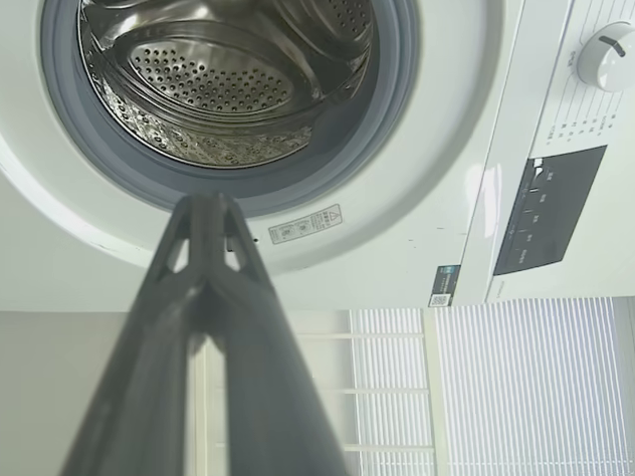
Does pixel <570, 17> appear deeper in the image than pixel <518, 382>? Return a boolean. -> false
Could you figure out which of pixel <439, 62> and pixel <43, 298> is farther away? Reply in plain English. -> Of pixel <439, 62> and pixel <43, 298>, the one sitting further away is pixel <43, 298>.
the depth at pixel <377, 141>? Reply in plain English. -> Pixel <377, 141> has a depth from the camera of 50.3 centimetres.
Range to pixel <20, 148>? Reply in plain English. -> The distance from the camera to pixel <20, 148> comes out to 46.1 centimetres.
